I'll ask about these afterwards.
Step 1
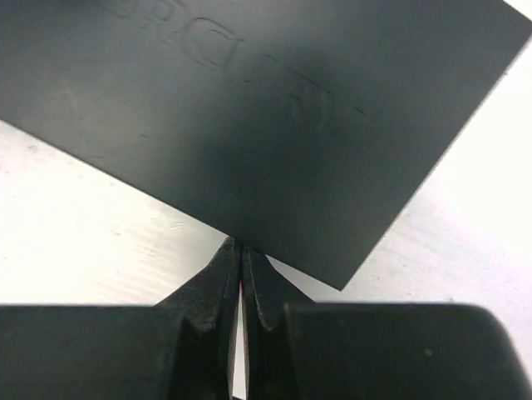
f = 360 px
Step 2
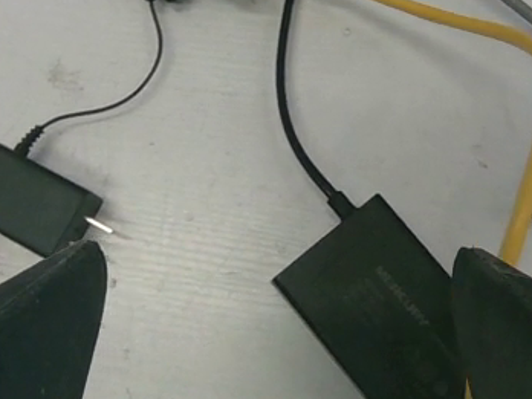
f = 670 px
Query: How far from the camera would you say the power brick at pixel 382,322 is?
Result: Somewhere near 10.5 inches.
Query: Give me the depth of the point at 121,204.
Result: 12.4 inches.
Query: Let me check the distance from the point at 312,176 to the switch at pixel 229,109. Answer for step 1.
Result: Best guess: 1.3 inches.
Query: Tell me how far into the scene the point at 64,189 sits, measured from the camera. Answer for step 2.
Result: Looks like 11.4 inches.
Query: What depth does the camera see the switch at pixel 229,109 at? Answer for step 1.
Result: About 4.3 inches from the camera.
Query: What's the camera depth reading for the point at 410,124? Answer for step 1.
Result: About 4.4 inches from the camera.
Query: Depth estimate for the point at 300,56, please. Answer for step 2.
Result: Roughly 12.8 inches from the viewpoint.
